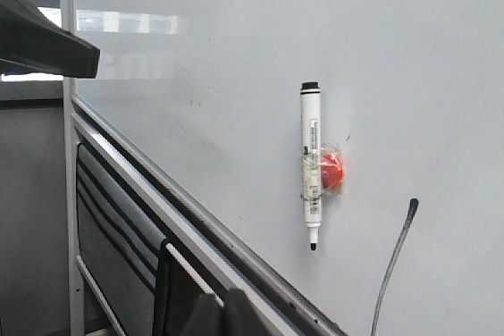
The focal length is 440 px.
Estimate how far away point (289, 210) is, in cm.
41.0
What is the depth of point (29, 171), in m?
0.98
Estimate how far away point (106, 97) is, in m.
0.74
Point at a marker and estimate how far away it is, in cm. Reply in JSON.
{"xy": [309, 88], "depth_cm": 34.4}
